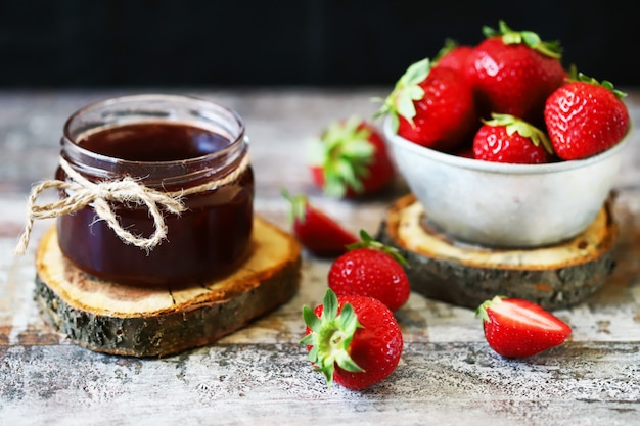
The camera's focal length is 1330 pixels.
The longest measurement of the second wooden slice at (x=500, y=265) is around 3.9 inches.
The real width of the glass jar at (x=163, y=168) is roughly 3.1 inches.
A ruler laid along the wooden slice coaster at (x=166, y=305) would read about 4.1 inches.
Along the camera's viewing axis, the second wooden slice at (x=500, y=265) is 22.1 inches out.
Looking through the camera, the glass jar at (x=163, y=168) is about 20.4 inches away.
